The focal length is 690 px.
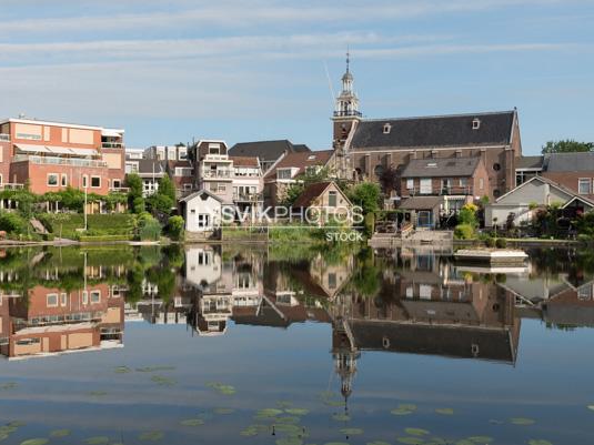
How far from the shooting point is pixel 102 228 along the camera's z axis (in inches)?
2142

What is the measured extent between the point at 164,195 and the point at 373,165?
24606 millimetres

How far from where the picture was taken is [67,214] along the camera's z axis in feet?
178

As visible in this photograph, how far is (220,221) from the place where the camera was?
199 feet

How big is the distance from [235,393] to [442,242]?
4705 cm

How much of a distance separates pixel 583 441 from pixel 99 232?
49.0 metres

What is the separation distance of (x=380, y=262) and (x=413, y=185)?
1347 inches

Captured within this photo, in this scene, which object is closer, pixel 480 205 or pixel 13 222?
pixel 13 222

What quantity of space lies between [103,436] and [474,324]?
10163 mm

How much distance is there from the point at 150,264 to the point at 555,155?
159 feet

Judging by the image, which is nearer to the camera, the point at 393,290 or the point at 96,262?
the point at 393,290

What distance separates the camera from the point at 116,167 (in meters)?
62.7

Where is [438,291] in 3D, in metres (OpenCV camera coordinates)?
(4.52, 2.21, 22.17)

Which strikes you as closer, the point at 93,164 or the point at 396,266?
the point at 396,266

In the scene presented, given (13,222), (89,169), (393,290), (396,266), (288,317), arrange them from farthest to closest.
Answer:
(89,169) > (13,222) > (396,266) > (393,290) > (288,317)

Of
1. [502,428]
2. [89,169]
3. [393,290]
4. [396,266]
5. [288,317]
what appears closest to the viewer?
[502,428]

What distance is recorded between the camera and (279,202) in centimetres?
6905

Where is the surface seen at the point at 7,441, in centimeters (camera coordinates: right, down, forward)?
(-320, 241, 758)

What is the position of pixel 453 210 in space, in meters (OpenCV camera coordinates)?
(14.71, -1.15, 65.00)

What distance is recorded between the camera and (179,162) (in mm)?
71669

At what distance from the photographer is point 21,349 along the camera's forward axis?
1284 cm

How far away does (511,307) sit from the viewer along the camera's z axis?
18445mm

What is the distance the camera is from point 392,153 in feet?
244
